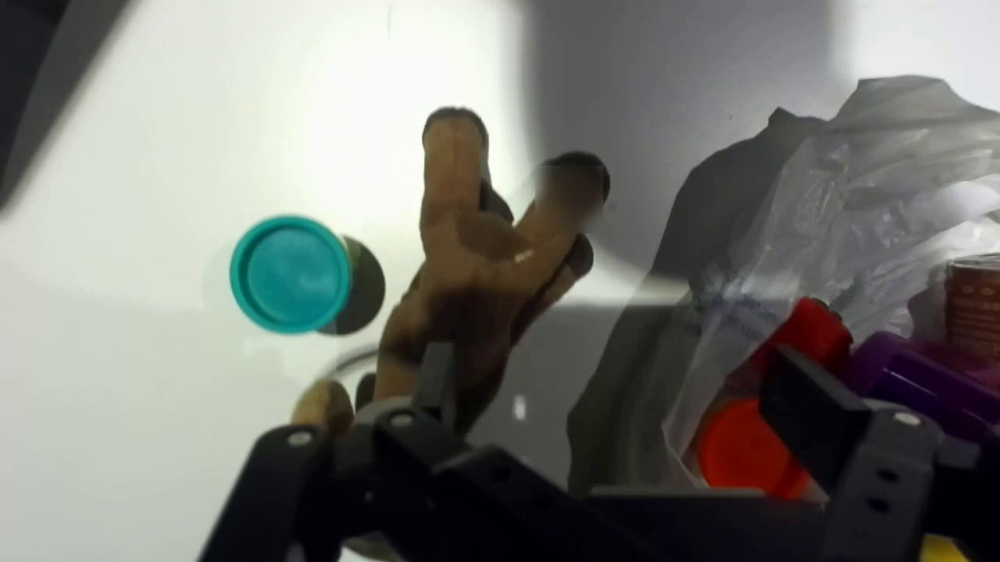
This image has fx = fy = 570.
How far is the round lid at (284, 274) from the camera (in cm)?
24.0
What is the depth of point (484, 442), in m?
0.315
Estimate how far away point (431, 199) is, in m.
0.239
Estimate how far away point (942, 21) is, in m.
0.296
